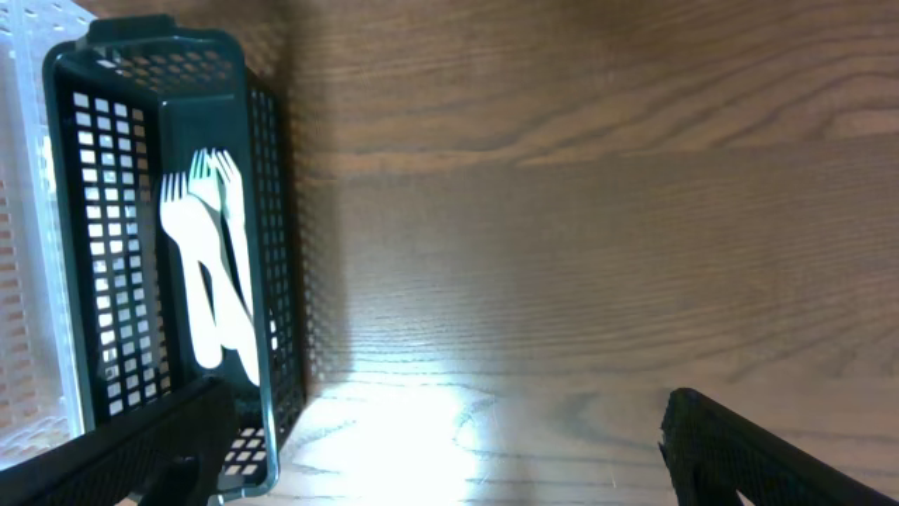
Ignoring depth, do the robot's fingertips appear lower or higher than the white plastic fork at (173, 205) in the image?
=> lower
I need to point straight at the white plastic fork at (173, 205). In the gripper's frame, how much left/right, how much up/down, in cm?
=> 21.0 centimeters left / 4.2 centimeters down
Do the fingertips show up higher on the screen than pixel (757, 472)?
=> yes
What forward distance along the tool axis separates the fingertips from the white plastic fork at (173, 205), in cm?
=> about 25.7 centimeters
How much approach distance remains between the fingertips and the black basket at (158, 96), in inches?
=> about 11.4 inches
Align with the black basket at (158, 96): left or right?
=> left
